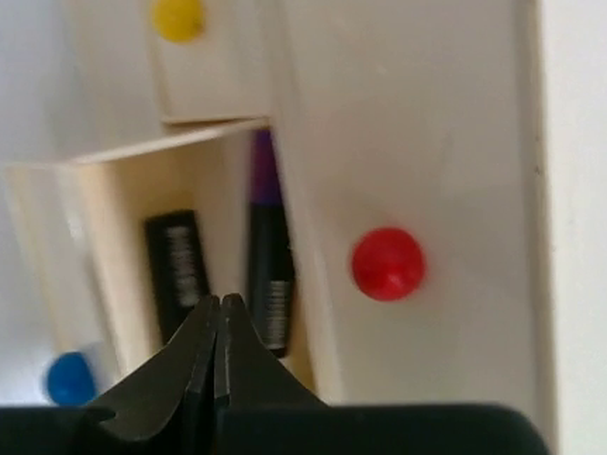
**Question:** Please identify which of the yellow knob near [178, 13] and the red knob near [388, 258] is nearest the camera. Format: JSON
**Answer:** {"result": "red knob"}

